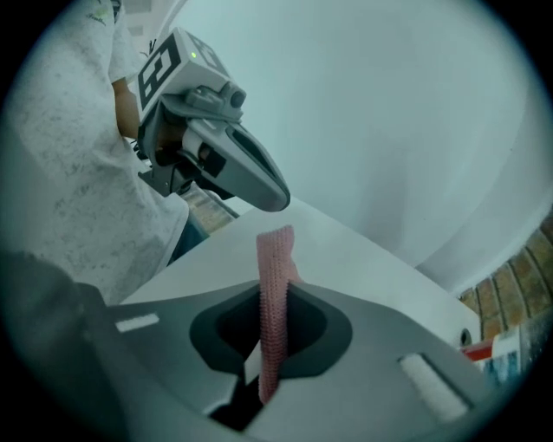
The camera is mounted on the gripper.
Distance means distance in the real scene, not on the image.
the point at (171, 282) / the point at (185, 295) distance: 2.8 centimetres
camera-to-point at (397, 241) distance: 36.4 centimetres
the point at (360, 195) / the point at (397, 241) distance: 21.9 centimetres
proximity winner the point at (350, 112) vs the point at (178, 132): the point at (178, 132)
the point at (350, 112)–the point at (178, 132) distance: 42.7 centimetres
